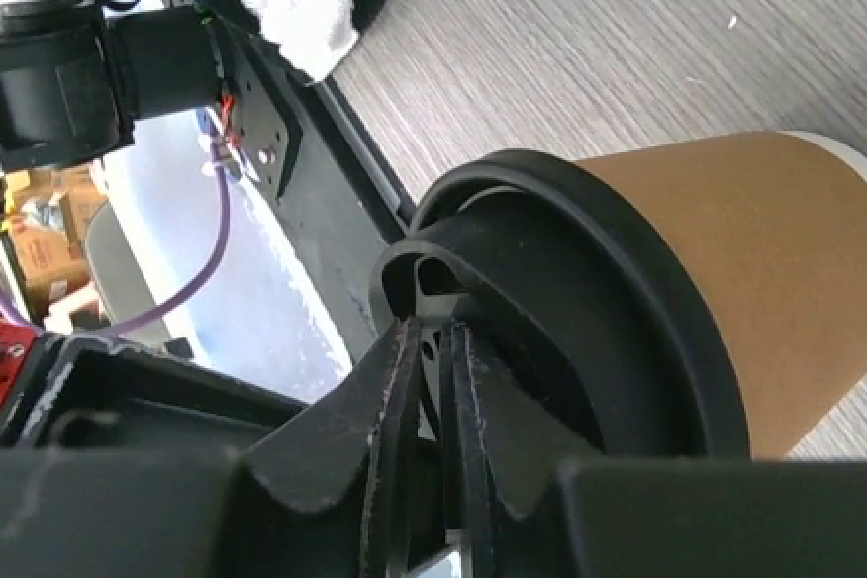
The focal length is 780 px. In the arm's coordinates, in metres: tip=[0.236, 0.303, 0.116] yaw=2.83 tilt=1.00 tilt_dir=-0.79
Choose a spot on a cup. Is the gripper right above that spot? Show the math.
Cup: at (788, 228)
Going straight down, the gripper lands at: (431, 340)
Gap right in the picture ≈ 0.037 m
Gap up in the picture ≈ 0.025 m
Picture right, in the arm's axes = (cos(yaw), sin(yaw)) = (cos(2.83), sin(2.83)) = (-0.952, 0.307)
Picture up, in the arm's axes = (-sin(yaw), cos(yaw)) = (-0.307, -0.952)
Move = gap right × picture right + gap up × picture up = 0.037 × (-0.952, 0.307) + 0.025 × (-0.307, -0.952) = (-0.043, -0.012) m
Goal = tip + move = (0.236, 0.303) + (-0.043, -0.012) = (0.193, 0.291) m
Length of the move = √((-0.043)² + (-0.012)²) = 0.045 m
Lined up (within 0.02 m)? 0.045 ≥ 0.02, so no
